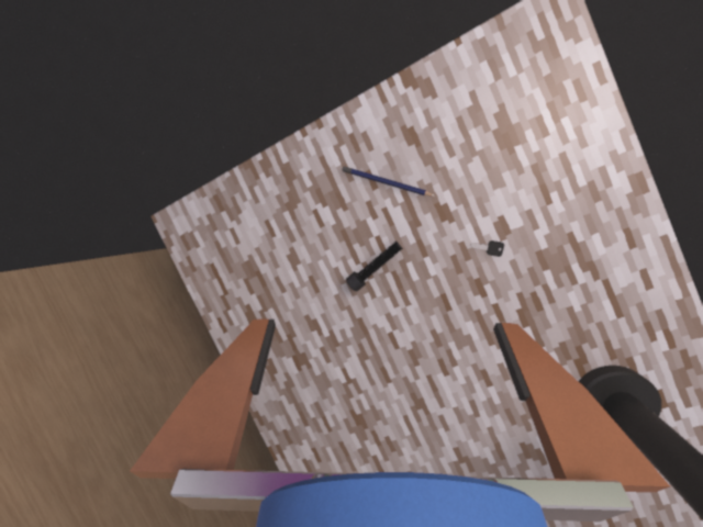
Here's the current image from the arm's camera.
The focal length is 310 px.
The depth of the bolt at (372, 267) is 42.3 centimeters.
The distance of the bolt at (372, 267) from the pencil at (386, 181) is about 11.4 centimeters.
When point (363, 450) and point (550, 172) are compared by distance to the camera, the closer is point (550, 172).
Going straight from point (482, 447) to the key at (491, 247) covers 29.0 centimeters.
